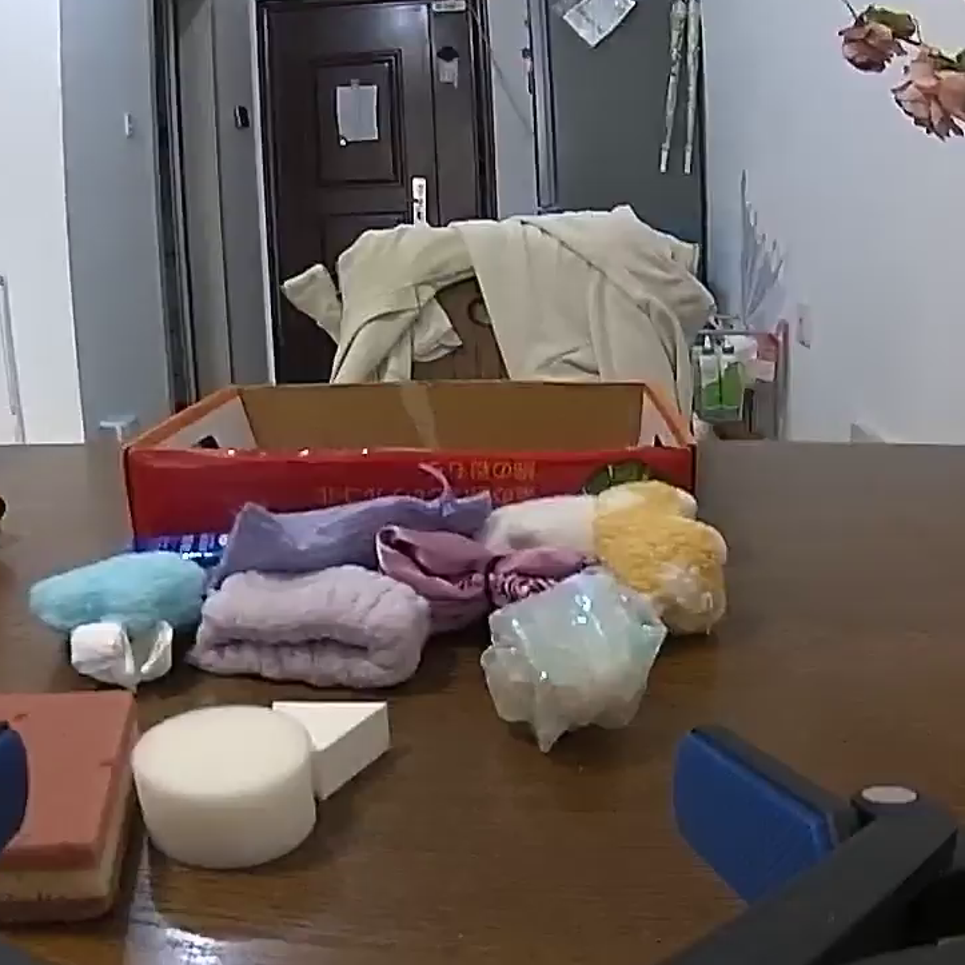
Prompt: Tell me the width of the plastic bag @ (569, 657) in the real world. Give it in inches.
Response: 2.7 inches

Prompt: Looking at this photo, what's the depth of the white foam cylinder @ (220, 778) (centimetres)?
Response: 29.8 centimetres

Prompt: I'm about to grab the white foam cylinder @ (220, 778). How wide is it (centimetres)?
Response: 5.6 centimetres

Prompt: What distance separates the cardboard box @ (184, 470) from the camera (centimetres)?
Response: 56.2 centimetres

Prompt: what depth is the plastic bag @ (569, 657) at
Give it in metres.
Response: 0.344 metres

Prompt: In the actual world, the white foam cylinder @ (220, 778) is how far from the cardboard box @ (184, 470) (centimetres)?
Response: 28.8 centimetres

